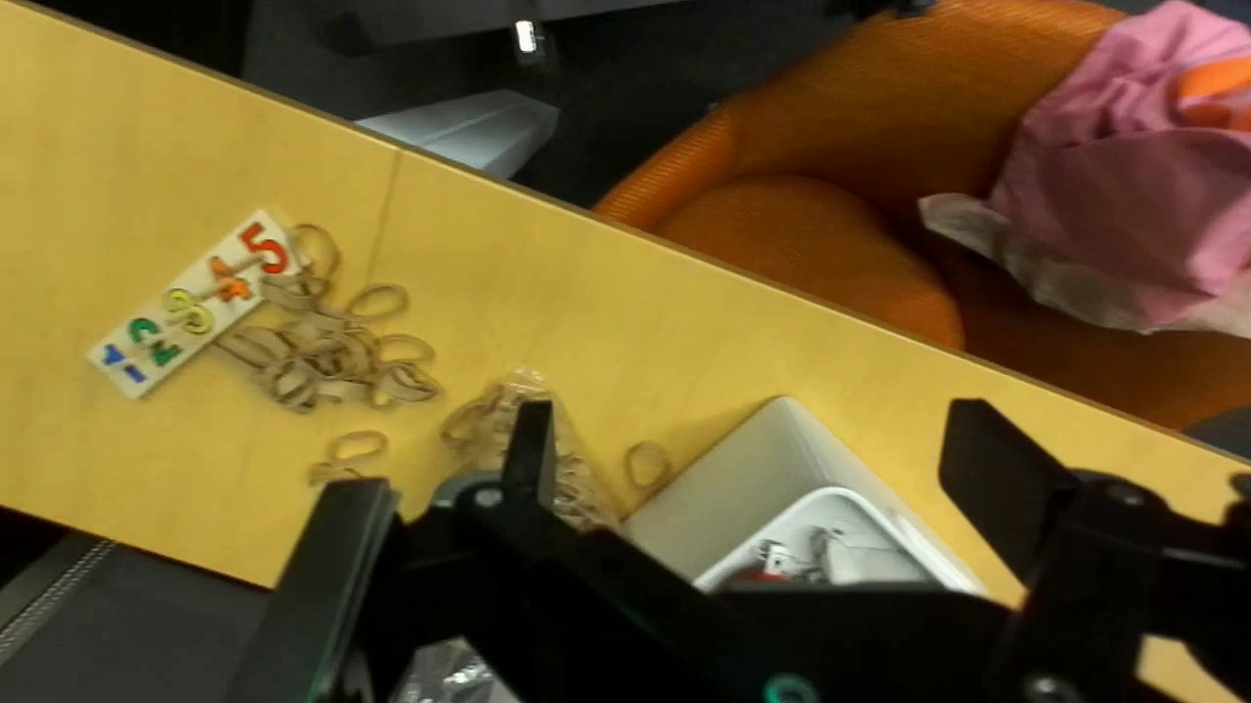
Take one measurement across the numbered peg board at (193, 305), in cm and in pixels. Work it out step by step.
Real size: about 5.4 cm
Opposite edges: (173, 280), (218, 335)
Apparent size = sqrt((218 - 173)^2 + (335 - 280)^2) = 71 px
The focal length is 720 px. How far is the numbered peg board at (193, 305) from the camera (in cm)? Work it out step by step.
Distance from the camera = focal length * real size / apparent size = 720 * 5.4 / 71 = 54.8 cm
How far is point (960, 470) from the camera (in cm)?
15.3
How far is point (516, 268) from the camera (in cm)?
56.8
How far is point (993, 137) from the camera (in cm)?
54.0
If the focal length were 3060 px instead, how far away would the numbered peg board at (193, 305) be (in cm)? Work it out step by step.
Distance from the camera = focal length * real size / apparent size = 3060 * 5.4 / 71 = 232.7 cm
